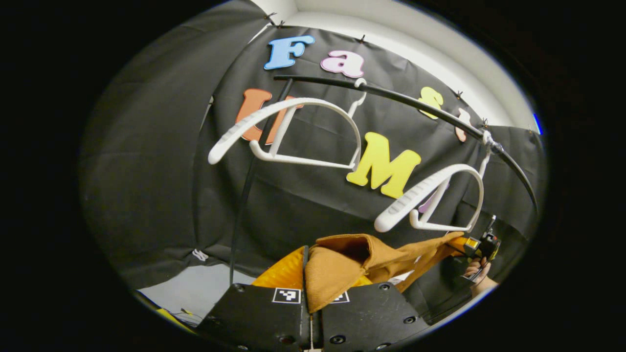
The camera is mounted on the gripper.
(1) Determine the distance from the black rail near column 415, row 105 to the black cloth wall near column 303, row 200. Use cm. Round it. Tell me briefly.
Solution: Estimated: 58cm.
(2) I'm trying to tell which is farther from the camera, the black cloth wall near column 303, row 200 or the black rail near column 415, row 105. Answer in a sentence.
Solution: That would be the black cloth wall.
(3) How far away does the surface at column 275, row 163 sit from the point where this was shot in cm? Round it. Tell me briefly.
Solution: Roughly 61cm.
